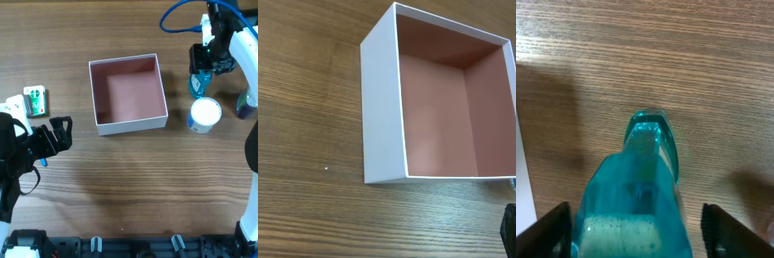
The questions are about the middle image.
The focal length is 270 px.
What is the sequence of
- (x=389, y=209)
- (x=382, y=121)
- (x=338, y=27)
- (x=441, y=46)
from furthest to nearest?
(x=441, y=46) → (x=338, y=27) → (x=389, y=209) → (x=382, y=121)

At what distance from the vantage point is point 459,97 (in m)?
0.433

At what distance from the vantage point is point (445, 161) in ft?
1.271

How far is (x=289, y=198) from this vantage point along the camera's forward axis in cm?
27.5

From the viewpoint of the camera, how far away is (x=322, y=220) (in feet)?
0.940

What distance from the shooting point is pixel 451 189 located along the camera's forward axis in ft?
1.250

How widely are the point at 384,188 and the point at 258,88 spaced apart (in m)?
0.186

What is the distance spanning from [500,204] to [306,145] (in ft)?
1.003

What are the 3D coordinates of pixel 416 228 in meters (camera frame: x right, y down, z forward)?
(0.036, 0.124, 0.338)

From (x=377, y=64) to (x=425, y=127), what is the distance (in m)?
0.122

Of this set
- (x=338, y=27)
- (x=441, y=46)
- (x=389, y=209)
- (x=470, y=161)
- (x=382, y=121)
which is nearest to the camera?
(x=382, y=121)

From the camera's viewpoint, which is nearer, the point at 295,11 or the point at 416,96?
the point at 295,11

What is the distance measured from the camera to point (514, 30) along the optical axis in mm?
567

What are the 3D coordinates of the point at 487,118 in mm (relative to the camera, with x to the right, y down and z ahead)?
(147, -17, 400)

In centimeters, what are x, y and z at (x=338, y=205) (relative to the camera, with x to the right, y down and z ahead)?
(-5.4, 8.5, 29.9)

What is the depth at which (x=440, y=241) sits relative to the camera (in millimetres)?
352

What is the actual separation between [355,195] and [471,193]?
7.12 inches

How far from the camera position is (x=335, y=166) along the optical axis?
1.010 feet

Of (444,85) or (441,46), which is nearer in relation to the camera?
(441,46)

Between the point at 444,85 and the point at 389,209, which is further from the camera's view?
the point at 444,85

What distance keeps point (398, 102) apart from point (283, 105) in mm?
133

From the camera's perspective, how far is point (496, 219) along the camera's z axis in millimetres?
407

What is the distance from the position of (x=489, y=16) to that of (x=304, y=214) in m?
0.497
